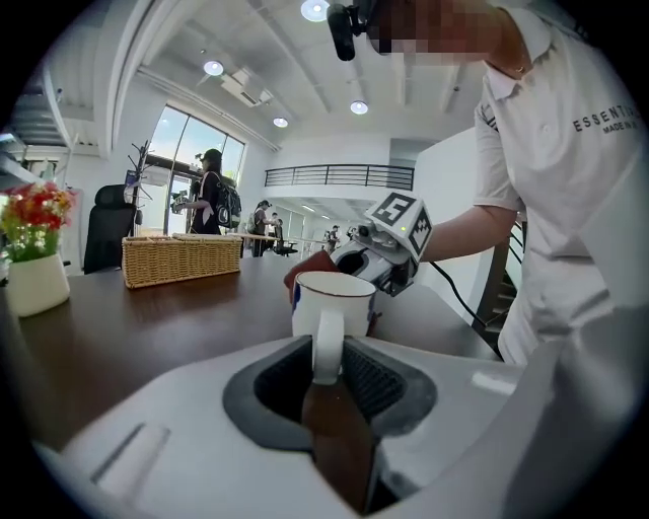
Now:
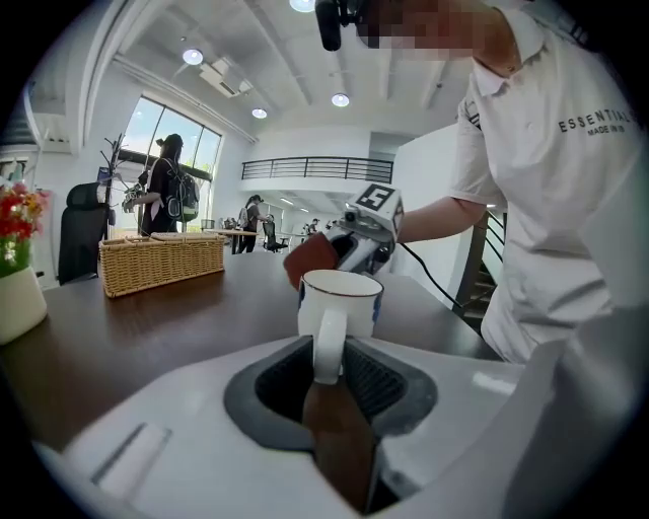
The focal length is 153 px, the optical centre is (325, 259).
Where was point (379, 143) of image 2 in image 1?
[399, 149]
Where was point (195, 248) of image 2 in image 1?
[212, 249]
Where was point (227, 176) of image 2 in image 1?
[251, 183]
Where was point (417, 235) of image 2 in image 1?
moved
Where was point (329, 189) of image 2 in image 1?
[349, 196]
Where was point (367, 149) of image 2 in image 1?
[387, 156]
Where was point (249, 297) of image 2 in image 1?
[261, 297]
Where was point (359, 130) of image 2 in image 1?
[379, 137]
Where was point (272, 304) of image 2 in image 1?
[282, 305]
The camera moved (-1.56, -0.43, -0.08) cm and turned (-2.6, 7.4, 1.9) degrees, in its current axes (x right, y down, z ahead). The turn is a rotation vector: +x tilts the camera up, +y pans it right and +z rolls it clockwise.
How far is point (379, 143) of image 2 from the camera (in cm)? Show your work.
In image 1: (399, 149)
Lens distortion: too large to triangulate
Depth ≈ 443.2 cm
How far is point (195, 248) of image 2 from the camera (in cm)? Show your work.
In image 1: (212, 249)
Lens distortion: too large to triangulate
Depth ≈ 29.5 cm
